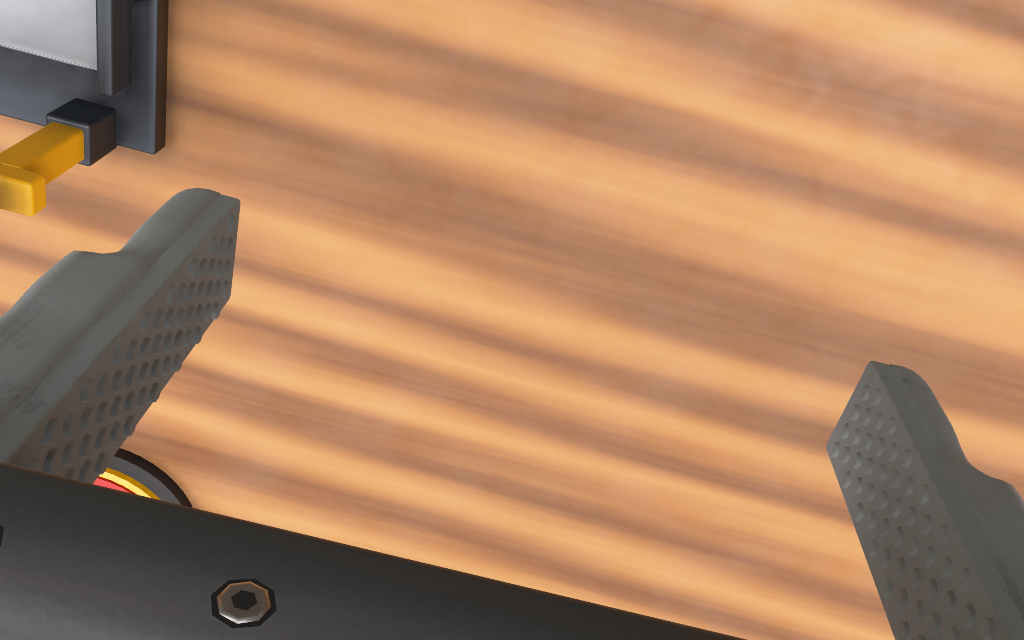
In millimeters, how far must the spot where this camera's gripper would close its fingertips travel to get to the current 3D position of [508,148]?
302

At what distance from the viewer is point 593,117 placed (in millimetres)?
441

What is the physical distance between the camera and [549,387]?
0.522 metres

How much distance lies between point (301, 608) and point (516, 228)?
41.1 centimetres

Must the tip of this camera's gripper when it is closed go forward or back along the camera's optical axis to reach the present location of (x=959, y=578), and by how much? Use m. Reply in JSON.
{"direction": "back", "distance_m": 0.045}

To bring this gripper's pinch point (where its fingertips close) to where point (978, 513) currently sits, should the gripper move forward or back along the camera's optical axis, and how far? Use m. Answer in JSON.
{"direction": "back", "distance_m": 0.038}

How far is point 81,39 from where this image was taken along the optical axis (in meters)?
0.430

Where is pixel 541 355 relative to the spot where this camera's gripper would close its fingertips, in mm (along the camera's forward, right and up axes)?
(347, 10, -18)

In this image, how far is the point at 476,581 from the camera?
3.04 inches

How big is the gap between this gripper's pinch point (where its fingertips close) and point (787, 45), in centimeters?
30.0

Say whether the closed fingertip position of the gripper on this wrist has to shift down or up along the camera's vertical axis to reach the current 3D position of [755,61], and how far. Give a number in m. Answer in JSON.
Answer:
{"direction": "up", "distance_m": 0.117}

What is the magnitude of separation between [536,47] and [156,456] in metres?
0.354

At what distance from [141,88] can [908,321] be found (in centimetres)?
39.6

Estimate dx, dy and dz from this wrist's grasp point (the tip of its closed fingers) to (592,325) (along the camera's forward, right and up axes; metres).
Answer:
(0.333, 0.037, -0.002)

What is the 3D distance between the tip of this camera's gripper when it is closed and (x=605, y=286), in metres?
0.324

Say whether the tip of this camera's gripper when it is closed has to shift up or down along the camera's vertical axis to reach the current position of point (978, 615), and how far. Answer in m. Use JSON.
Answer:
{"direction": "down", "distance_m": 0.035}

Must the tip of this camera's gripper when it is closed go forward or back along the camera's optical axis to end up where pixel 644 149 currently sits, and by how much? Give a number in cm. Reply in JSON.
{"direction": "forward", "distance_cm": 28.1}

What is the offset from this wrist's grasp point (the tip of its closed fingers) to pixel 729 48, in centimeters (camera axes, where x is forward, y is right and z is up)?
(25.2, 9.1, 12.3)

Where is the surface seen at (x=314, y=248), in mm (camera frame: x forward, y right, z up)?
(497, -105, 38)

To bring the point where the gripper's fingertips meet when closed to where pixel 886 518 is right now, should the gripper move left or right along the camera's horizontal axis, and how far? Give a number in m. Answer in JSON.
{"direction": "right", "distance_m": 0.051}
